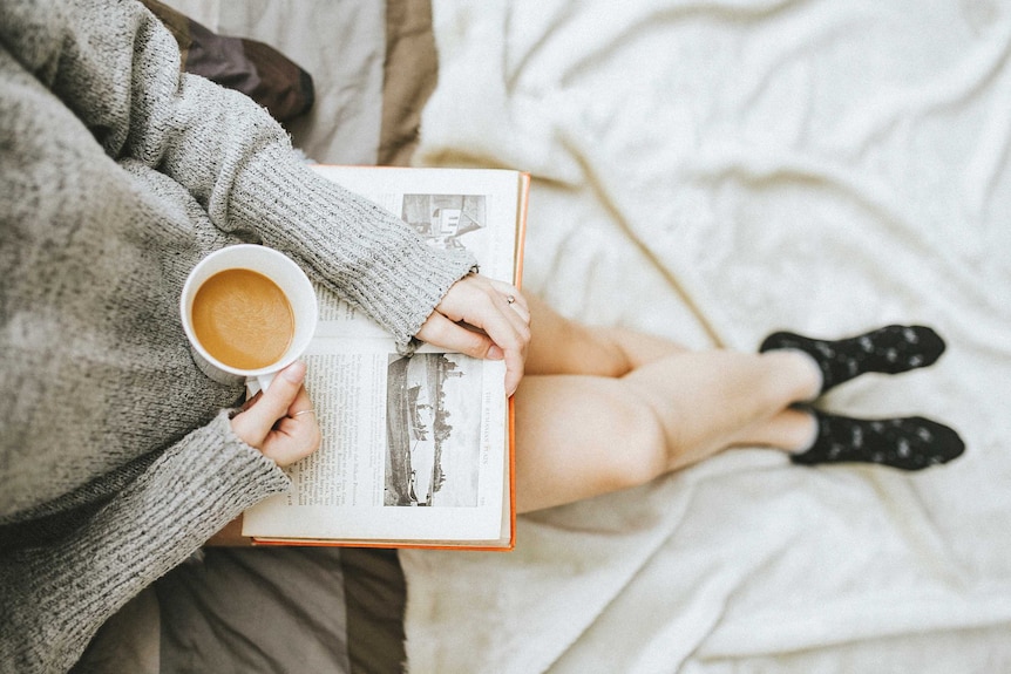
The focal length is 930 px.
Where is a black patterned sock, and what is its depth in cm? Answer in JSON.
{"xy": [864, 352], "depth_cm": 97.9}
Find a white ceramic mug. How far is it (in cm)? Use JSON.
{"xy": [284, 283], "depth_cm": 65.8}
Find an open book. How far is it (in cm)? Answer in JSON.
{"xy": [415, 402], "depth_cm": 72.0}
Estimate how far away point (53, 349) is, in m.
0.563
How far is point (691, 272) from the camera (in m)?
0.988
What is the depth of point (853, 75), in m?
1.044
